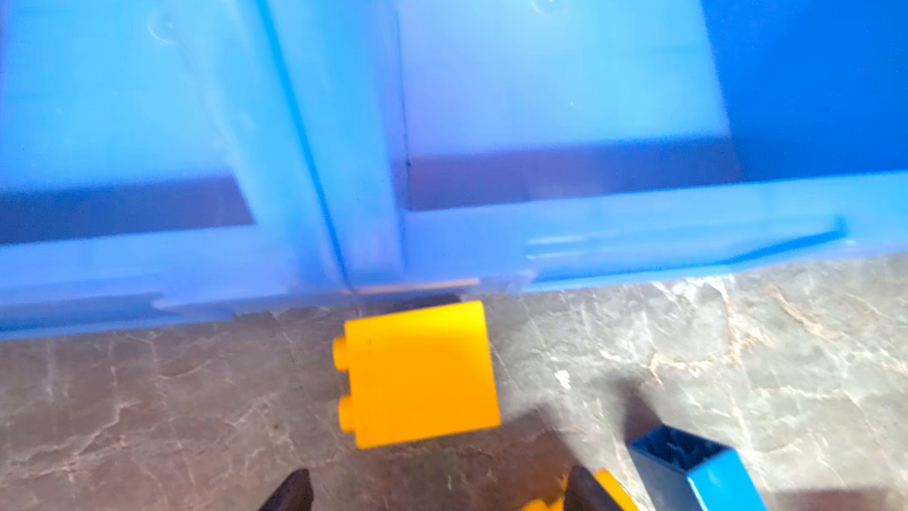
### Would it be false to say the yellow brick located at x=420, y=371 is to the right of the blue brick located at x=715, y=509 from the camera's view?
yes

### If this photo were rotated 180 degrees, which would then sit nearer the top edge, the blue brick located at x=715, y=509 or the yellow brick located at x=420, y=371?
the blue brick

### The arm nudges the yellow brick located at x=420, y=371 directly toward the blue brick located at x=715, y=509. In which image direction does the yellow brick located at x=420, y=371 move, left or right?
right

